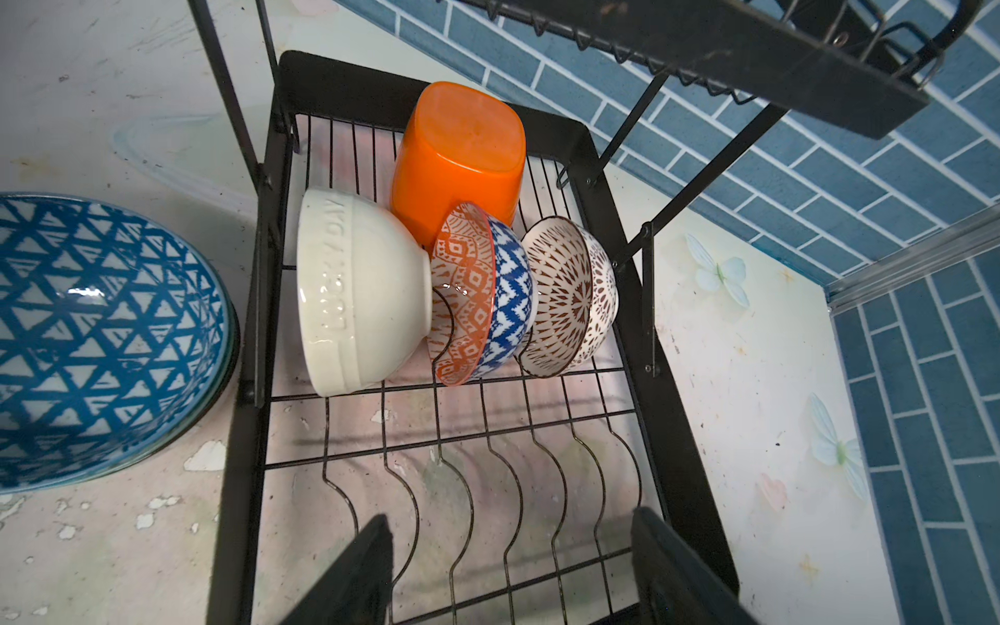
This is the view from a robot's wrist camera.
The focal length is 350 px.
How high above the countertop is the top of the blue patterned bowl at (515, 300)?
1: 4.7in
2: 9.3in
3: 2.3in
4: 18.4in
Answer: 1
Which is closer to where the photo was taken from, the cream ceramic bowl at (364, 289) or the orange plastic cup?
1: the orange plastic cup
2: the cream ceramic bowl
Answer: 2
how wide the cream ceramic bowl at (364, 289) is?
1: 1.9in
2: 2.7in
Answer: 2
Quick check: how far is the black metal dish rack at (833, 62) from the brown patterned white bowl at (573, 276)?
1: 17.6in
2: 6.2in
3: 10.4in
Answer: 2
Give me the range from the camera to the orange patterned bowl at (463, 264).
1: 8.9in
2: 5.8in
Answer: 1
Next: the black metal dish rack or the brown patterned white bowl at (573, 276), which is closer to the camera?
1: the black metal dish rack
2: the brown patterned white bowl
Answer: 1
